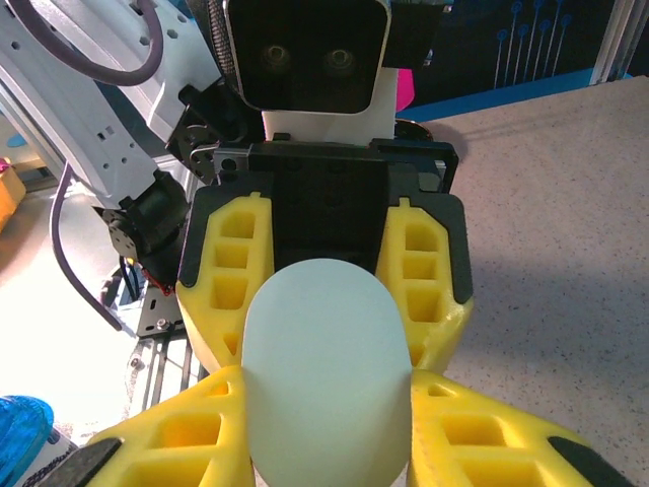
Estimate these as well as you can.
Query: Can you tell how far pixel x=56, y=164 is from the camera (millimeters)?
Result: around 728 mm
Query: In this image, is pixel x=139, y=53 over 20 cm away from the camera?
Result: yep
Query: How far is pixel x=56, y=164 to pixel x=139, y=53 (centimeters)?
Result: around 61.6 cm
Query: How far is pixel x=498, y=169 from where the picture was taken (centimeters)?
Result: around 56.8 cm
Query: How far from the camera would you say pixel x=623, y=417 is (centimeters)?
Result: around 32.7 cm
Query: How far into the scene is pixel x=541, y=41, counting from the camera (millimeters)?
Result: around 691 mm
